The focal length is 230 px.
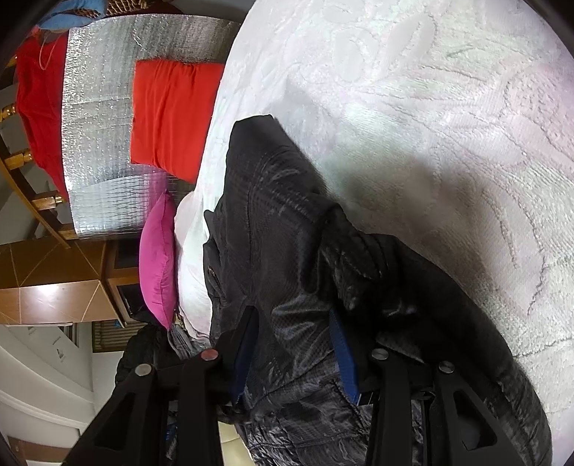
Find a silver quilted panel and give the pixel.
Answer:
(102, 138)

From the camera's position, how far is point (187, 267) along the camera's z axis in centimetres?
60.7

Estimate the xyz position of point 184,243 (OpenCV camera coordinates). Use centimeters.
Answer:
(-28.4, 2.5, 58.7)

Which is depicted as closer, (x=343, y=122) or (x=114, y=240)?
(x=343, y=122)

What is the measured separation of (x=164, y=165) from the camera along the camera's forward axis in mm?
700

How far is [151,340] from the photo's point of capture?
0.74m

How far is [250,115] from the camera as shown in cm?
26.1

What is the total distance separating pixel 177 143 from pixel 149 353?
79.4 centimetres

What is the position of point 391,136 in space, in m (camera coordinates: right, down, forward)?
(0.058, -0.055, 0.109)

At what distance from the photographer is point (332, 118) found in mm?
144

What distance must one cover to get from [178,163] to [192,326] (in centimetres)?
59.3

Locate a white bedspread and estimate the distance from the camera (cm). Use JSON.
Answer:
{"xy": [436, 120], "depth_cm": 8.5}

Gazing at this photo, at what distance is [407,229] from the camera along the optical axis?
10.6 cm

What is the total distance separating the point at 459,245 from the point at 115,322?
542.5cm

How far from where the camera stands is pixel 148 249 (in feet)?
2.08

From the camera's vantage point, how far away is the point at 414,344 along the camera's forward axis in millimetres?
74

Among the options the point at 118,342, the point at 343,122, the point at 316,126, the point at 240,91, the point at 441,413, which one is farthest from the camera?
the point at 118,342

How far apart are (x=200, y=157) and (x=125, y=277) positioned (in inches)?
27.12

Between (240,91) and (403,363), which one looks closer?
(403,363)
